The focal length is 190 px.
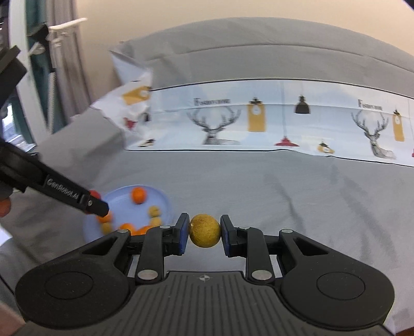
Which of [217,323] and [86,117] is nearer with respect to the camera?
[217,323]

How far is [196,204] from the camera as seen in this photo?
16.50 inches

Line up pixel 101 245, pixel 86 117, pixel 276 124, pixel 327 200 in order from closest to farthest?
1. pixel 101 245
2. pixel 327 200
3. pixel 86 117
4. pixel 276 124

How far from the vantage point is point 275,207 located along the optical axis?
380mm

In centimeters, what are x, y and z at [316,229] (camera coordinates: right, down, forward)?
(20.8, 10.6, 31.2)

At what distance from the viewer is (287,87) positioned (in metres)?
0.57

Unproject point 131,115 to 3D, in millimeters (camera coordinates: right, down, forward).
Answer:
(-273, -214, 659)

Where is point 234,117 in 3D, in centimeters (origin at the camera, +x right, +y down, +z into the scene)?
(10.3, -19.7, 66.4)

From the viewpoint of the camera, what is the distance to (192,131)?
69.9 centimetres

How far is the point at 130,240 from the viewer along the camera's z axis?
87 mm

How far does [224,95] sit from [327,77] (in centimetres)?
37.8

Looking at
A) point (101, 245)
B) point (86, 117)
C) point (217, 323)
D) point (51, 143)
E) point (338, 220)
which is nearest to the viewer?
point (217, 323)

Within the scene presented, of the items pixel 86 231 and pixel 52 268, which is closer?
pixel 52 268

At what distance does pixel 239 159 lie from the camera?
0.54m

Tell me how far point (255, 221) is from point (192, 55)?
0.59 meters

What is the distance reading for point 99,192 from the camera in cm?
46.8

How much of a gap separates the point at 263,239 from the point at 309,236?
0.28m

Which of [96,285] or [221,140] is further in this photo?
[221,140]

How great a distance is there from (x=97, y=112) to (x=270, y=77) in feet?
1.95

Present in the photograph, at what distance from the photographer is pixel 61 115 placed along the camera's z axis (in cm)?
77.7

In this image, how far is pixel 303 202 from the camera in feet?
1.23

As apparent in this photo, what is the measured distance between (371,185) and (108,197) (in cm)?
67.7

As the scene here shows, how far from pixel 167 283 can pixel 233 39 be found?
0.71m
